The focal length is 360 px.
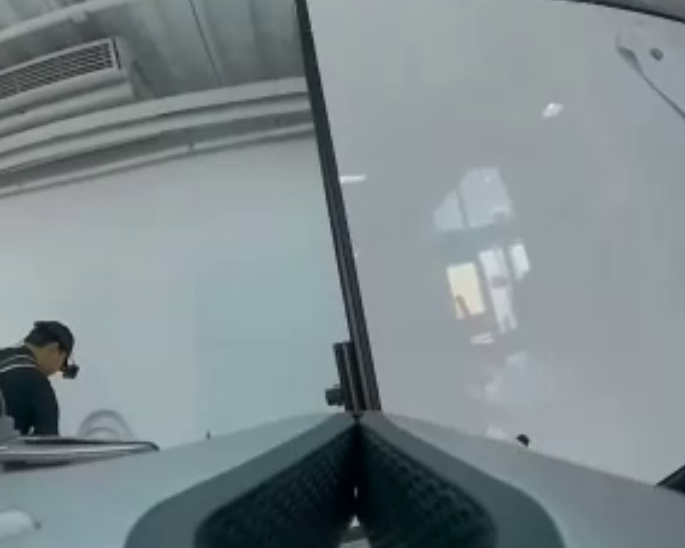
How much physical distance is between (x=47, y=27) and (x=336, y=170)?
2.297m

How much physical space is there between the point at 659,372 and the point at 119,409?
2.486 metres

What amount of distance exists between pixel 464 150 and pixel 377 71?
7.24 inches

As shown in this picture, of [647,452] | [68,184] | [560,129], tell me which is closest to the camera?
[647,452]

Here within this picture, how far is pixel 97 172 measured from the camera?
232.1 centimetres

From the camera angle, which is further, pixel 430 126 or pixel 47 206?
pixel 47 206

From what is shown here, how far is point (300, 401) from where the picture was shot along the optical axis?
2.114 meters

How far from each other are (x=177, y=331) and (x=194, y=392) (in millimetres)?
378

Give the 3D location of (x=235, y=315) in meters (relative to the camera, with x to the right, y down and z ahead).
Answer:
(-0.658, 0.257, 2.199)

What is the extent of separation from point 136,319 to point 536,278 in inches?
90.89

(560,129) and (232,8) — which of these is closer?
(560,129)

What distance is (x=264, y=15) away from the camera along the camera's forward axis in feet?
5.944

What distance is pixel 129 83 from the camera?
182.0 centimetres

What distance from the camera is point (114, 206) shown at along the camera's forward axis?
2302mm

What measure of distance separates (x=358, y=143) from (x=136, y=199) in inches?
93.80

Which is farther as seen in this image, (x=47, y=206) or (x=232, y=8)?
(x=47, y=206)

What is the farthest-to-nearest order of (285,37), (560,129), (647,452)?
(285,37) > (560,129) > (647,452)

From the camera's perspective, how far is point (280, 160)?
8.105 feet

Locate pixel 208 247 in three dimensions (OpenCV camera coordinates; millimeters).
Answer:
(-870, -163, 2287)

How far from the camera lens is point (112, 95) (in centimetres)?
183.4

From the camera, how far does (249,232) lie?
7.638ft

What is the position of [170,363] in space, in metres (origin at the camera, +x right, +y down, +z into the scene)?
(-1.043, 0.552, 2.094)

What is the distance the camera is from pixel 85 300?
2.133m
